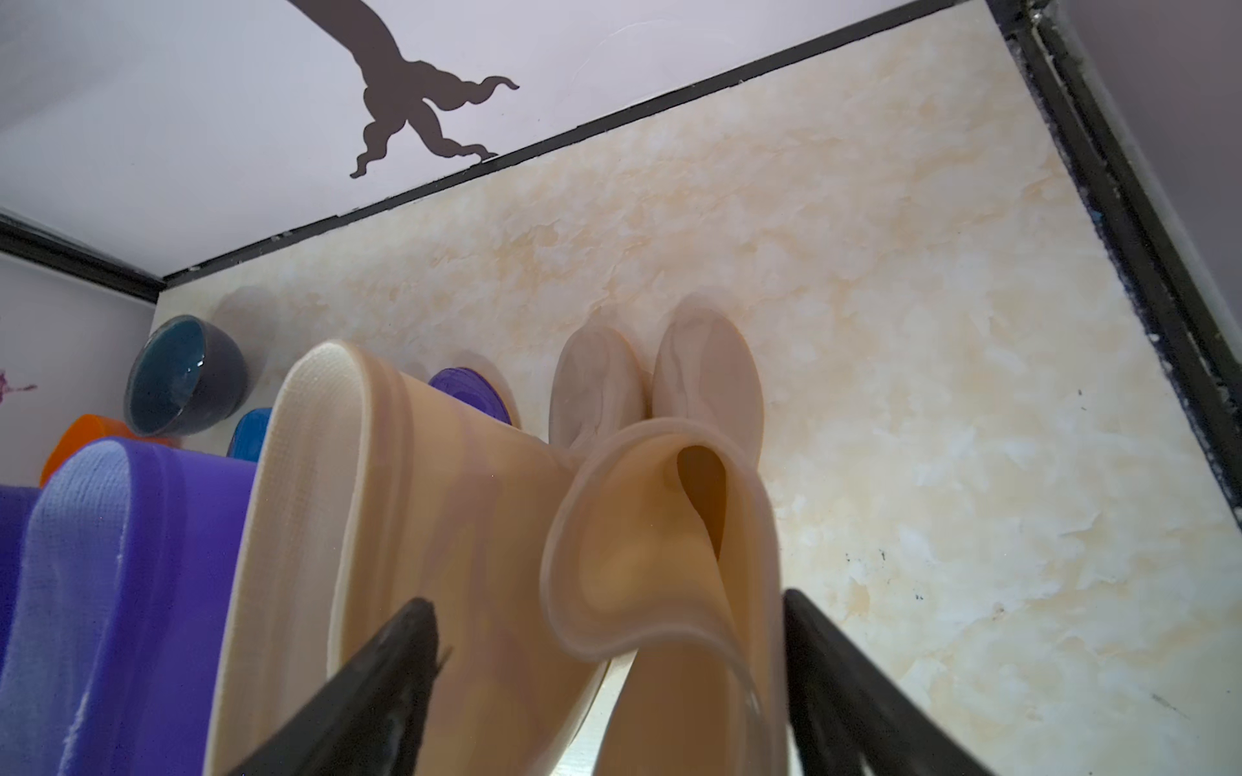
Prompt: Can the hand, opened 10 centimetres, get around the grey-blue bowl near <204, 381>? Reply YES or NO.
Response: NO

